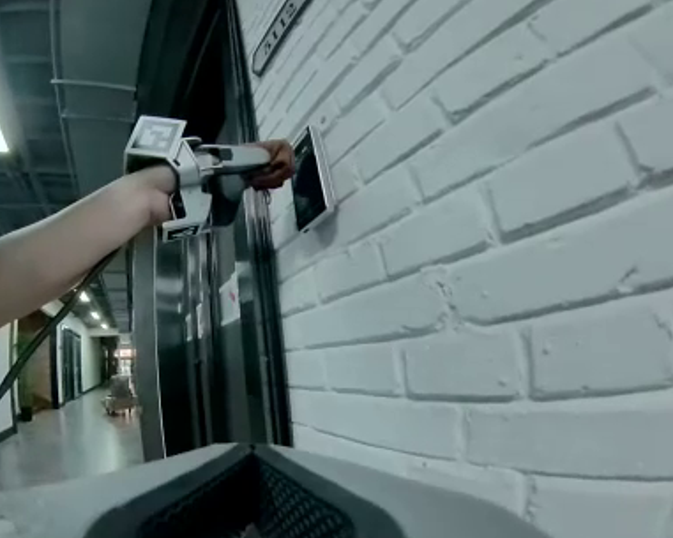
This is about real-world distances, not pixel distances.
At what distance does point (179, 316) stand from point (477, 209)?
88.12 inches

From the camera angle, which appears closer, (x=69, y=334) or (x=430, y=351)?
(x=430, y=351)

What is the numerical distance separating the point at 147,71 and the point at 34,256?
7.586ft

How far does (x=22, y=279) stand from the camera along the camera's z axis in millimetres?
144

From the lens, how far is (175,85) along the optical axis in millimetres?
1728

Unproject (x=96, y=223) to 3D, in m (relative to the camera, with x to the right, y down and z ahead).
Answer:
(-0.248, -0.060, 0.210)

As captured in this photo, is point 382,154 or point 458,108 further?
point 382,154

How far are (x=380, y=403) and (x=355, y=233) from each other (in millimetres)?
211

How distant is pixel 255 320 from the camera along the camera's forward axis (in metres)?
0.458

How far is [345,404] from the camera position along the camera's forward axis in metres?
0.336

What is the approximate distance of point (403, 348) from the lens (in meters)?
0.289

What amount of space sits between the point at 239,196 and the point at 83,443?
404.6 centimetres

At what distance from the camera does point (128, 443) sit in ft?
7.061

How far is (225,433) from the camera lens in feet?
3.540

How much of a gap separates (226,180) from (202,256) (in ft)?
3.461

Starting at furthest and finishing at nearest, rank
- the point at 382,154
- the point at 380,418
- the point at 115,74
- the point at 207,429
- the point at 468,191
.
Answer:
1. the point at 115,74
2. the point at 207,429
3. the point at 382,154
4. the point at 380,418
5. the point at 468,191

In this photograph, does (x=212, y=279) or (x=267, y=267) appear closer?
(x=267, y=267)

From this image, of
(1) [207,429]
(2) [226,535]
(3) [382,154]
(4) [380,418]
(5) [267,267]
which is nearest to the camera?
(2) [226,535]

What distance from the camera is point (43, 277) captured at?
16.2 cm

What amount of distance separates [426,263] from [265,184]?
0.797ft

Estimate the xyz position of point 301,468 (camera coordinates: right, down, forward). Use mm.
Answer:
(-9, 73, 82)

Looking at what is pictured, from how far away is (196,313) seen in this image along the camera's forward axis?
1.305 m

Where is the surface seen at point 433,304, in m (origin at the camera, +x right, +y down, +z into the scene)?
(0.097, 0.033, 0.271)
